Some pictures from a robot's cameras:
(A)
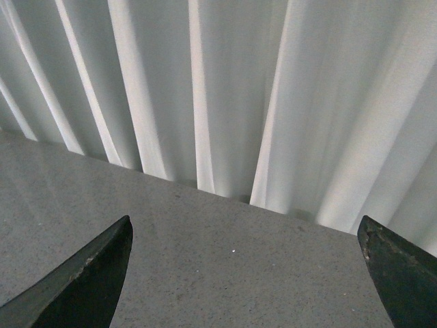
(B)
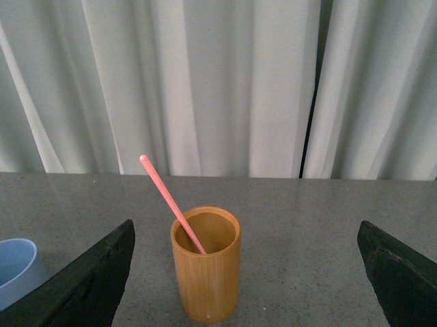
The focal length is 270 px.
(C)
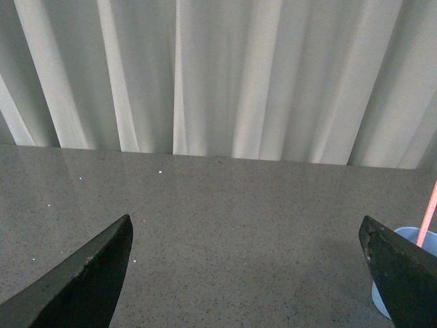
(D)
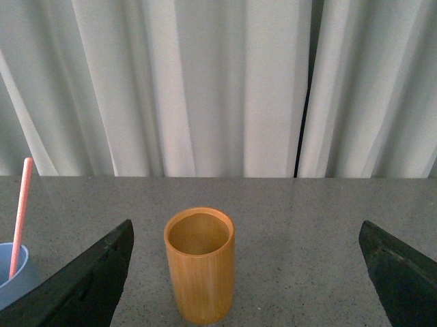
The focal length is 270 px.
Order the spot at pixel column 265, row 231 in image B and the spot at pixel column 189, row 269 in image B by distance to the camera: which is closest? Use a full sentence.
Measured from the camera, the closer of the spot at pixel column 265, row 231 in image B and the spot at pixel column 189, row 269 in image B is the spot at pixel column 189, row 269 in image B.
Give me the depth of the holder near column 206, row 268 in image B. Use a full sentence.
The photo places the holder near column 206, row 268 in image B at a depth of 287 millimeters.
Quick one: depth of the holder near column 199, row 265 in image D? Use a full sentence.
In camera coordinates, the holder near column 199, row 265 in image D has a depth of 281 millimeters.
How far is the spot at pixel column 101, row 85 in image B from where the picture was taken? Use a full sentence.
By my estimate, the spot at pixel column 101, row 85 in image B is 535 millimeters from the camera.
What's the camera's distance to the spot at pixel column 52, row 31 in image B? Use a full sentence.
Seen from the camera, the spot at pixel column 52, row 31 in image B lies at a depth of 527 millimeters.
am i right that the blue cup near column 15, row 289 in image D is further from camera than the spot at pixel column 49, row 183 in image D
No.
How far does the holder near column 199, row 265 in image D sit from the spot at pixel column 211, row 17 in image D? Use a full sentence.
The estimated distance from the holder near column 199, row 265 in image D to the spot at pixel column 211, row 17 in image D is 424 millimeters.
